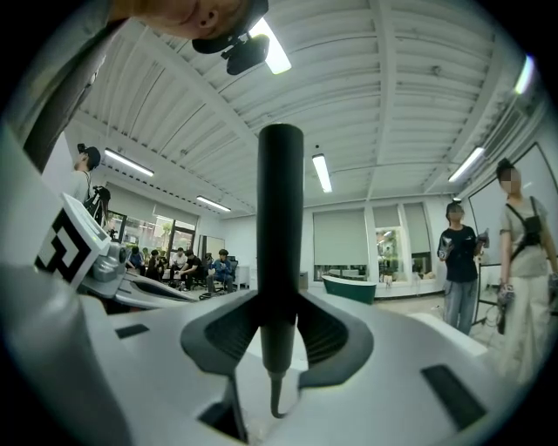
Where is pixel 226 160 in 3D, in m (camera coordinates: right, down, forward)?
(-1.047, -1.223, 2.239)

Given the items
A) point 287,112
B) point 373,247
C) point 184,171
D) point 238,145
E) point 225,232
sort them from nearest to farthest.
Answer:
point 287,112
point 238,145
point 184,171
point 373,247
point 225,232

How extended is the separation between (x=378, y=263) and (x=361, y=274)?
1.783 feet

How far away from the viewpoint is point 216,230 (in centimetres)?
493.7

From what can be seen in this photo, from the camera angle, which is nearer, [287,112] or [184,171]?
[287,112]

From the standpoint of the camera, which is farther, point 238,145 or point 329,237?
point 329,237

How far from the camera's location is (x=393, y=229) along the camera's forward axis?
2852mm

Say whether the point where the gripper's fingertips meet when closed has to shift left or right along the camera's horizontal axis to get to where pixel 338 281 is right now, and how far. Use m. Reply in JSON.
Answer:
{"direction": "right", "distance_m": 1.236}

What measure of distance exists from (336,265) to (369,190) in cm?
211.2

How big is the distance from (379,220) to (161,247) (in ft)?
21.667

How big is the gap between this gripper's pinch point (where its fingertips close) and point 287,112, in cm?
194.5

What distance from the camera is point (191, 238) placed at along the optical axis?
426.1 cm

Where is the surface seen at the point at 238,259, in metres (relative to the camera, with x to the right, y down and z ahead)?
(-1.556, 1.245, 4.543)

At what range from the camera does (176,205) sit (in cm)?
368.9

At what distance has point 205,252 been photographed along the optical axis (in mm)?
4340

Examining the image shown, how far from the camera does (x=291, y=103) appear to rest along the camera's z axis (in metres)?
1.233

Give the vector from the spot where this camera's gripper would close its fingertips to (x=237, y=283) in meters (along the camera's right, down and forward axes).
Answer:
(-1.368, 1.792, 3.698)

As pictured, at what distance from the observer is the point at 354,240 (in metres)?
3.285

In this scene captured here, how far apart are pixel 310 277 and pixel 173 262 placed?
4314 mm

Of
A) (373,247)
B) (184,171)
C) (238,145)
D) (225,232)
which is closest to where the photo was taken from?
(238,145)

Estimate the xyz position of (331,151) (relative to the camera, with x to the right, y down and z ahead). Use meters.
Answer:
(0.851, -1.249, 1.965)

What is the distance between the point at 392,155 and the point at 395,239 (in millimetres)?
2154

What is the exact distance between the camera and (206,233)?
4587 millimetres

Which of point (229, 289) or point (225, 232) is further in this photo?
point (225, 232)

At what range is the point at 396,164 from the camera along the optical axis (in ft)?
5.744

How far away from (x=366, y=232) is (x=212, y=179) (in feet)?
13.645

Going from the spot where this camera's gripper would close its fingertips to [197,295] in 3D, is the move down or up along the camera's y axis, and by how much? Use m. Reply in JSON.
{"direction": "down", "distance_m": 1.619}
